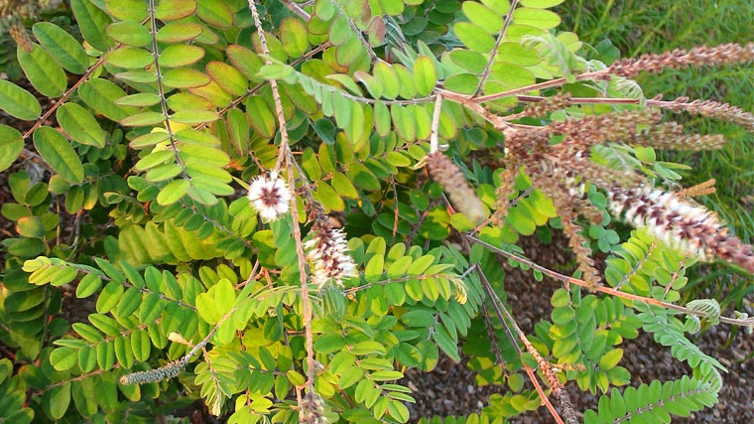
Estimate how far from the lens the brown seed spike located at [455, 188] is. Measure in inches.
around 22.3 inches
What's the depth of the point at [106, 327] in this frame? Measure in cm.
around 91.0 centimetres
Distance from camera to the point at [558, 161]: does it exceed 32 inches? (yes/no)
no
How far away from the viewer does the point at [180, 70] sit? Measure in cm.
around 78.4 centimetres
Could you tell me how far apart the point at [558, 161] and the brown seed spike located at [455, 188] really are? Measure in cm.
around 9.0 centimetres
